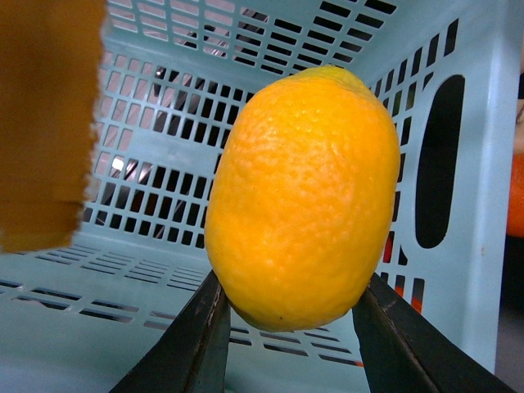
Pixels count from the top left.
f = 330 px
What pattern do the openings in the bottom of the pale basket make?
Rows of narrow slots
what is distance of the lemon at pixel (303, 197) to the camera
It's about 7.1 cm away.
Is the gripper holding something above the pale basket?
Yes, the gripper is holding a rounded object above the basket.
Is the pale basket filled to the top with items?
No, the basket is not filled to the top.
